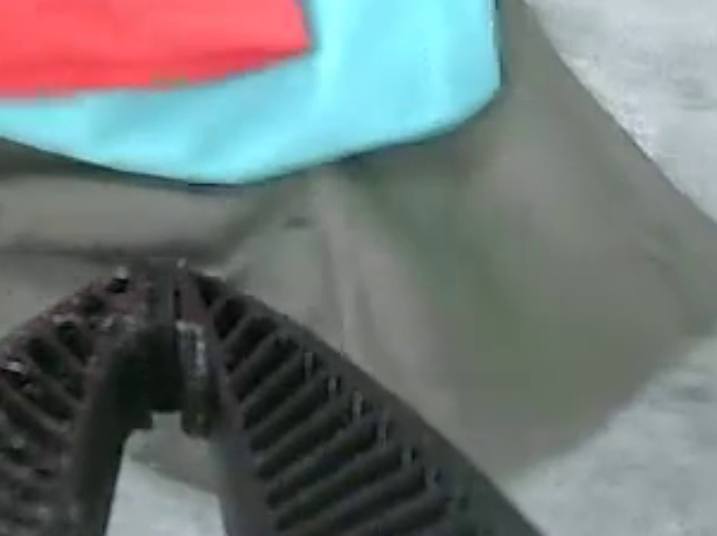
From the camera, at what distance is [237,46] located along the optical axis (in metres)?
0.22

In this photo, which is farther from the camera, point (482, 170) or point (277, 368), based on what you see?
point (482, 170)

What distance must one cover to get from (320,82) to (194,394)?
0.404 ft

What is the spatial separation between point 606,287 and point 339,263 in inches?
2.46

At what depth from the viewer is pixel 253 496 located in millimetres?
98

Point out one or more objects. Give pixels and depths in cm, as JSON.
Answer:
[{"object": "olive shirt", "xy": [503, 260], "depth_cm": 25.5}, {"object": "cyan shirt", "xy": [337, 20], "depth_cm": 23.0}]

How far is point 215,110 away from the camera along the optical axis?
22.9 cm

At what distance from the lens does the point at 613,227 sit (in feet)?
0.86

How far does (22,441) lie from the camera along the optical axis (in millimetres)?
97

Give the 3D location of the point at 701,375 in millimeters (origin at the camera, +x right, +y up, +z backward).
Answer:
(77, -24, -260)

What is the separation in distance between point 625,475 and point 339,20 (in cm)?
11.8

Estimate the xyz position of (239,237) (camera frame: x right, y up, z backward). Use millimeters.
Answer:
(-27, 7, -243)

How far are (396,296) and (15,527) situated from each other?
6.44 inches

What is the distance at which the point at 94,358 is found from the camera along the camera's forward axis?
0.370 ft

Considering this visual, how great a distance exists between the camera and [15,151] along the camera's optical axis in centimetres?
23.3

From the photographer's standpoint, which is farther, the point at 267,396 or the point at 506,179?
the point at 506,179

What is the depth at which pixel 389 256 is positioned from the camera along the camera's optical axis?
0.25 metres

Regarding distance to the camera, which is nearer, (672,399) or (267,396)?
(267,396)
